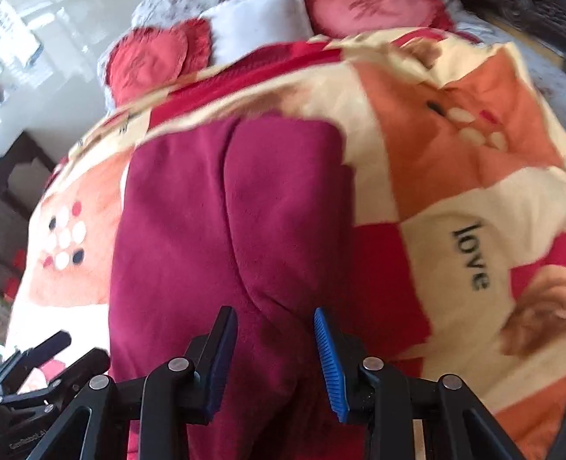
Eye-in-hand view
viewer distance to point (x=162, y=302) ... 6 in.
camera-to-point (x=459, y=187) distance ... 7 in.
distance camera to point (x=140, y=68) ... 24 in.
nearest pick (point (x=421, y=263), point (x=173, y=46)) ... Point (x=421, y=263).
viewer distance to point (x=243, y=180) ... 6 in.
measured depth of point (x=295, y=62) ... 13 in.
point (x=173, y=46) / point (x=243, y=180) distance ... 27 in.
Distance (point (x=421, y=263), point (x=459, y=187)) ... 3 in.
